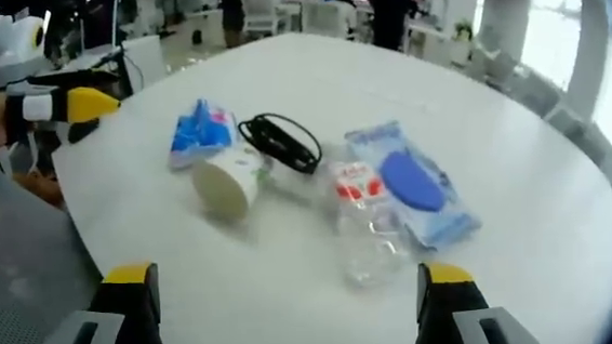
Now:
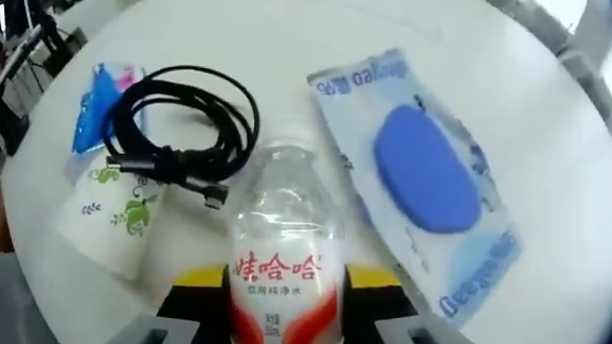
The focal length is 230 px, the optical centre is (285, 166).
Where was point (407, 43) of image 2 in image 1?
[402, 116]
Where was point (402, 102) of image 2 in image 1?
[395, 150]
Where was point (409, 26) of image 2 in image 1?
[407, 108]
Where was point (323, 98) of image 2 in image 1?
[354, 146]
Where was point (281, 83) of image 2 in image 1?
[329, 137]
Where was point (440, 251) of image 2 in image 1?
[422, 218]
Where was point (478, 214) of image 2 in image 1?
[443, 204]
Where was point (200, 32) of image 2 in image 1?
[271, 98]
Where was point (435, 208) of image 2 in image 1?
[415, 196]
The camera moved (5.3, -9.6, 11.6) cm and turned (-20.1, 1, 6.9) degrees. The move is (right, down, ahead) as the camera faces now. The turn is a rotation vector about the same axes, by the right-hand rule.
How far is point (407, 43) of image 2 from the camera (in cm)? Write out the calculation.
Same point in image 1: (402, 116)
Lens distortion: too large to triangulate
Depth by eye ≈ 22.5 cm
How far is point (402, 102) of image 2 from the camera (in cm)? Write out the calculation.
Same point in image 1: (395, 150)
Lens distortion: too large to triangulate
Depth by eye ≈ 17.0 cm
